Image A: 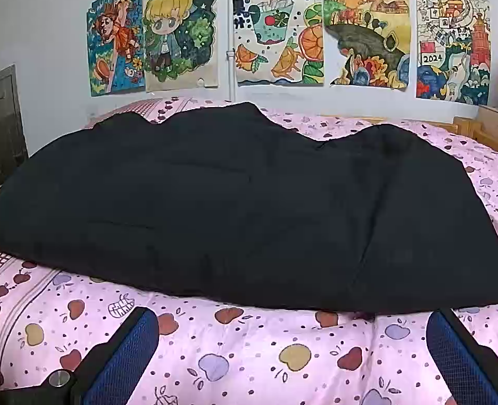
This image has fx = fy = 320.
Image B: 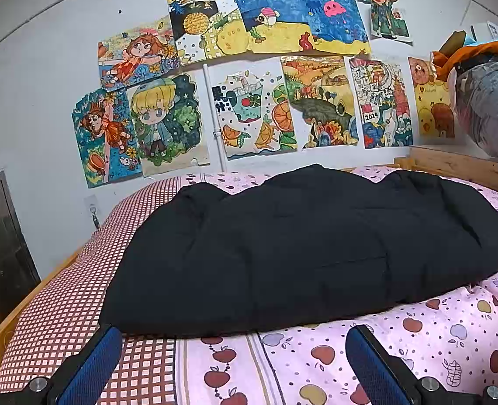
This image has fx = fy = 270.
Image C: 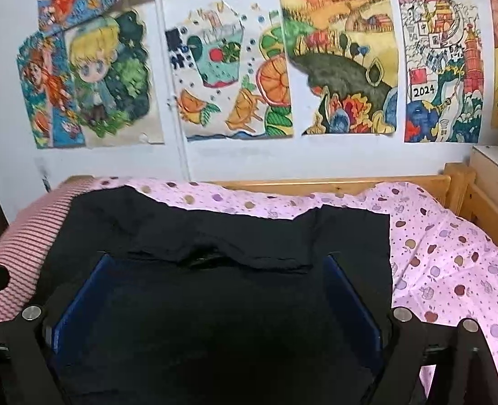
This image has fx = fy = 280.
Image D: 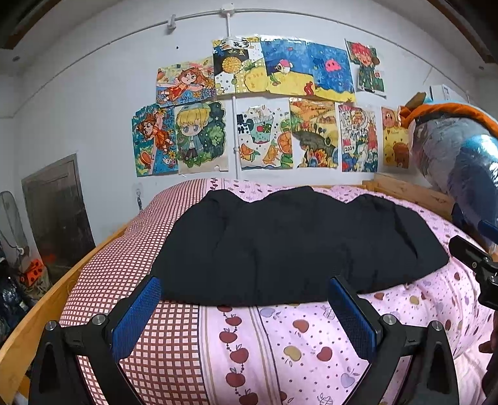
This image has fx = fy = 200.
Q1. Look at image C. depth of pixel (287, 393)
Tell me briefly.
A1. It's about 0.220 meters away.

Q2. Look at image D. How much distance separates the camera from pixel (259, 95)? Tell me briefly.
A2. I'd say 0.881 meters.

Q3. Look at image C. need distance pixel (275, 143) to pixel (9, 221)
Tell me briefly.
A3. About 1.274 meters.

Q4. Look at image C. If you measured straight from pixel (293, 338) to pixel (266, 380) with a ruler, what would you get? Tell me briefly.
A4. Roughly 0.055 meters in a straight line.

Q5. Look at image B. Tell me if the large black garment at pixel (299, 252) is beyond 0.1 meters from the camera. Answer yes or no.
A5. yes

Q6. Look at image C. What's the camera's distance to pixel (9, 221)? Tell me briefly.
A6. I'd estimate 0.972 meters.

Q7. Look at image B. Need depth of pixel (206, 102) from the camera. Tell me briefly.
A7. Its depth is about 0.912 meters.

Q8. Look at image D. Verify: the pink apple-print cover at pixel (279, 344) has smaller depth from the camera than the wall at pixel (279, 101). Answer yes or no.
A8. yes

